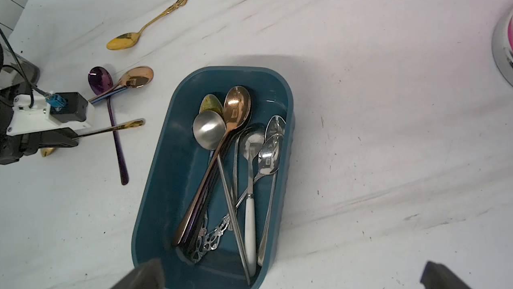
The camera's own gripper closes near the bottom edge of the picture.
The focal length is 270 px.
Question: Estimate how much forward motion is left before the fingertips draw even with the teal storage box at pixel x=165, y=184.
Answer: 211 mm forward.

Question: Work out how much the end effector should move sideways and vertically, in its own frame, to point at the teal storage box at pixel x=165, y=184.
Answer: Move the gripper 160 mm to the left and 129 mm down.

